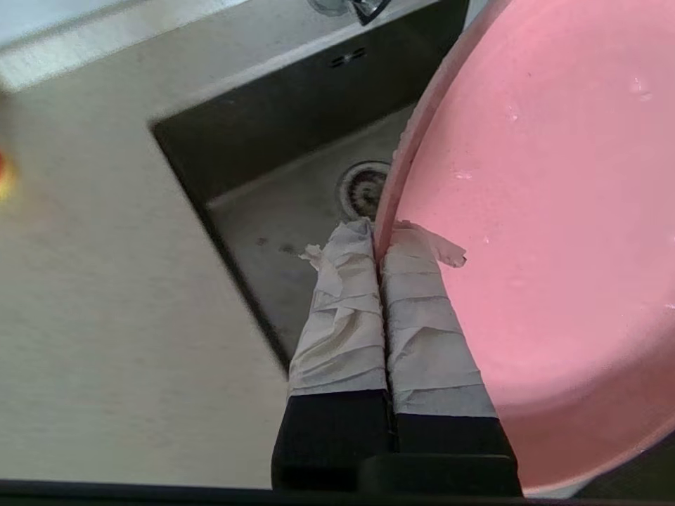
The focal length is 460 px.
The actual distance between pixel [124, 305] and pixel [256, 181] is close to 32.4 cm.
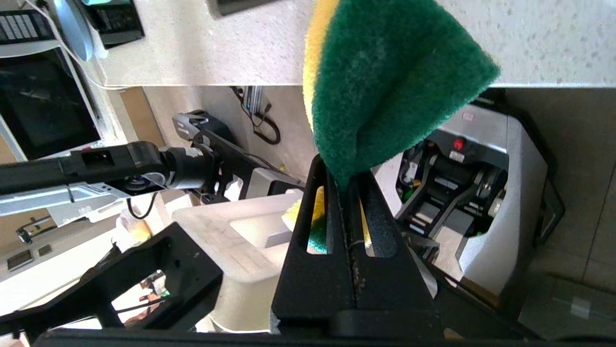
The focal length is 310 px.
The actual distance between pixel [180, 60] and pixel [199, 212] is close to 37.1 cm.
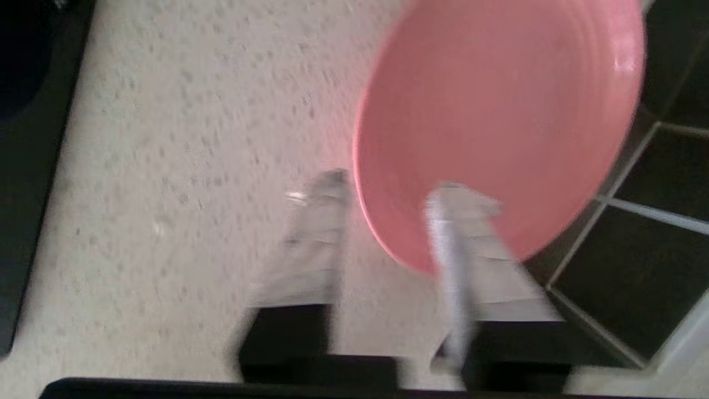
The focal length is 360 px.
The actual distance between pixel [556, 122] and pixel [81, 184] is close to 29.4 cm.
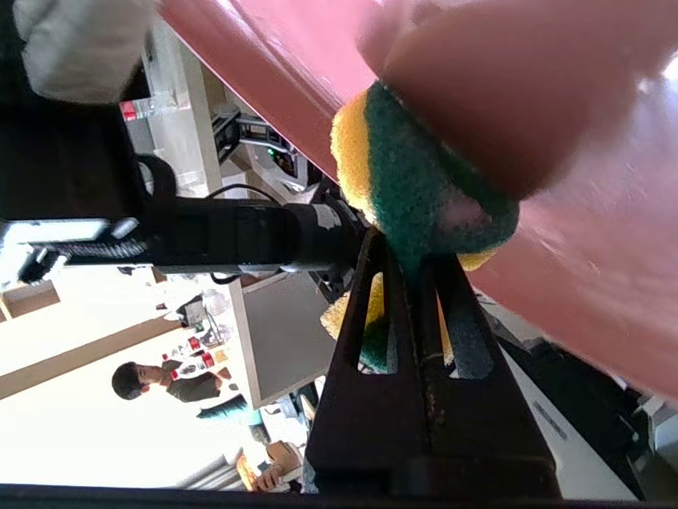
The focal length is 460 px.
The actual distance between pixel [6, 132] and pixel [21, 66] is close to 2.4 cm.
